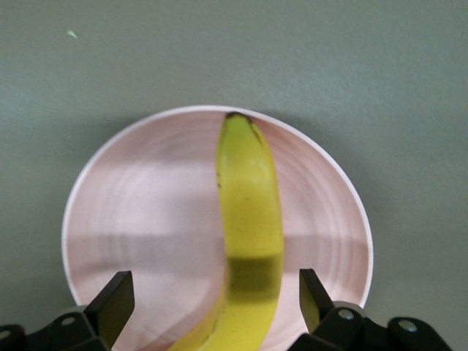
(1) What's the approach distance from the fingertips to the banana at 236,323 in cm?
Solution: 0.6 cm
(2) How far left or right of the fingertips is the banana at 236,323 in cm?
Solution: Right 1.1 cm
